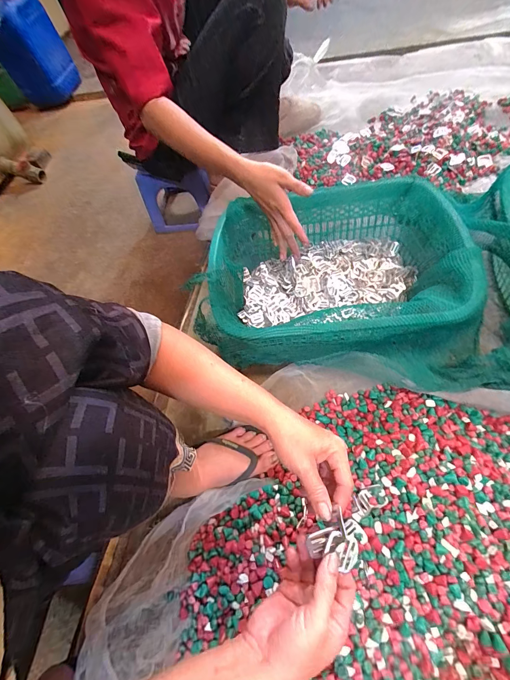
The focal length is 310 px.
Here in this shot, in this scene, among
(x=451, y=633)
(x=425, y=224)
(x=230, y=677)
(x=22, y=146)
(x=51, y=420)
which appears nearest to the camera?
(x=51, y=420)

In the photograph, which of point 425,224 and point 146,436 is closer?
point 146,436

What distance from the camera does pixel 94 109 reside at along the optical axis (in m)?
1.812

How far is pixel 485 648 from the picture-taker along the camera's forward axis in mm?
393

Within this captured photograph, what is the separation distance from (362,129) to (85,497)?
4.146 ft

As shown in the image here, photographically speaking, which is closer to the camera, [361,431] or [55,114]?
[361,431]

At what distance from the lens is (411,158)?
90.6cm

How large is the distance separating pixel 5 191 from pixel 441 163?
1831 mm

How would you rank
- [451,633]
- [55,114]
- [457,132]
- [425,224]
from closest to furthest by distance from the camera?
[451,633]
[425,224]
[457,132]
[55,114]

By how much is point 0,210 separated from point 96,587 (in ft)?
5.437

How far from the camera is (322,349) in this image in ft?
1.773

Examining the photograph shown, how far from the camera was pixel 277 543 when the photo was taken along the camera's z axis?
463 millimetres

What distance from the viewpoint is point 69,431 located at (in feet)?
0.668

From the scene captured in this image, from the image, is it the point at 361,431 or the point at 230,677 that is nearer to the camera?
the point at 230,677

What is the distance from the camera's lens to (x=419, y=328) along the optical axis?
49.0cm

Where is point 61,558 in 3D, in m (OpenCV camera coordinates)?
(-0.141, 0.159, 0.226)

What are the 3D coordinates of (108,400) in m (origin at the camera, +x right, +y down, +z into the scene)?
(-0.113, 0.046, 0.238)

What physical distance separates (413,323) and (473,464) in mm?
237

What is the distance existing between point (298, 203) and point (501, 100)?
943 millimetres

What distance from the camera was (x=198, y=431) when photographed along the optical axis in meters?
0.607

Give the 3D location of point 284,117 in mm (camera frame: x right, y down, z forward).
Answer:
(102, -776, 1079)

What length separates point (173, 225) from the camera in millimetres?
1169

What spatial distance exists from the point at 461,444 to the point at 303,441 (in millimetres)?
339
